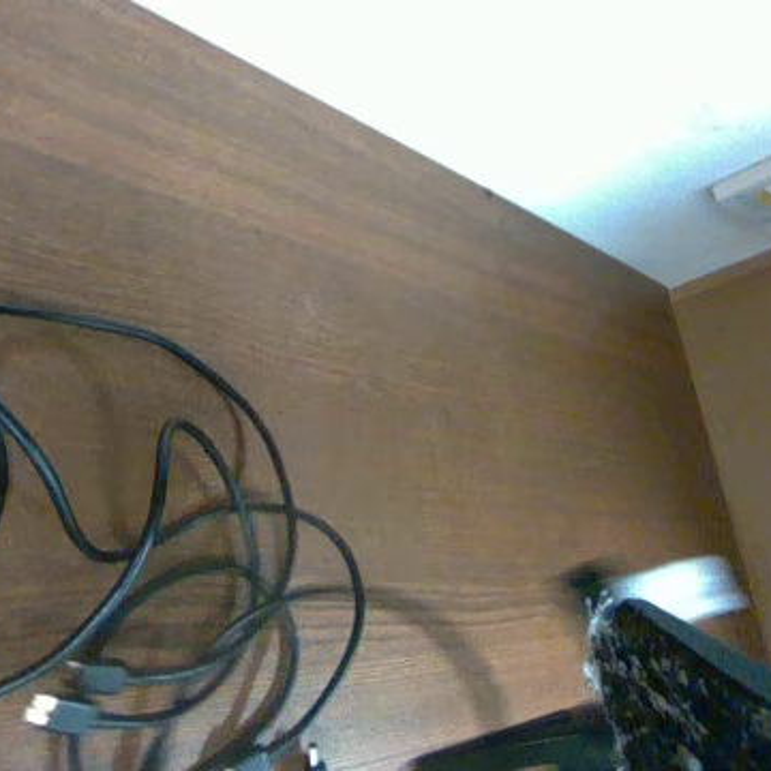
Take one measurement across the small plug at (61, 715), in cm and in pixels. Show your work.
Real size ≈ 3.0 cm
Edge pixels: (27, 709), (94, 721)
Size in the image = √((94 - 27)² + (721 - 709)²) = 68 px
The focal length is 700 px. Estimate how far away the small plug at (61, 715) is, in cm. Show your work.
Depth = focal length · real size / size in the image = 700 · 3.0 / 68 = 30.9 cm
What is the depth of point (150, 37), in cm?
47.3
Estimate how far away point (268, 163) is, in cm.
51.0
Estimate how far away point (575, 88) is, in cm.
58.8
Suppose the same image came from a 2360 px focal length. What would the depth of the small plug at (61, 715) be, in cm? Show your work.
Depth = focal length · real size / size in the image = 2360 · 3.0 / 68 = 104.1 cm
